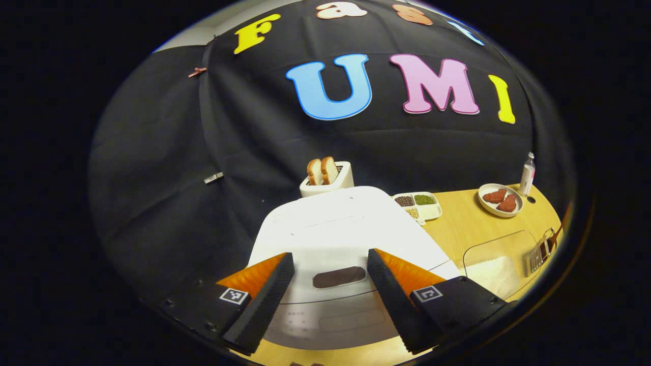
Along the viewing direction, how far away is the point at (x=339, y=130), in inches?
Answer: roughly 22.7 inches
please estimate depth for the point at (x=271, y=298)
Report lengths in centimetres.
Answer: roughly 8.1 centimetres
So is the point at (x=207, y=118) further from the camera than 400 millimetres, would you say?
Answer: yes
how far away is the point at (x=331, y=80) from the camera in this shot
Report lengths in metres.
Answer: roughly 0.489 metres
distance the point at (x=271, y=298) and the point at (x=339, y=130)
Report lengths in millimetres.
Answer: roughly 598 millimetres
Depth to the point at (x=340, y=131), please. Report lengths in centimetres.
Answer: roughly 57.7 centimetres
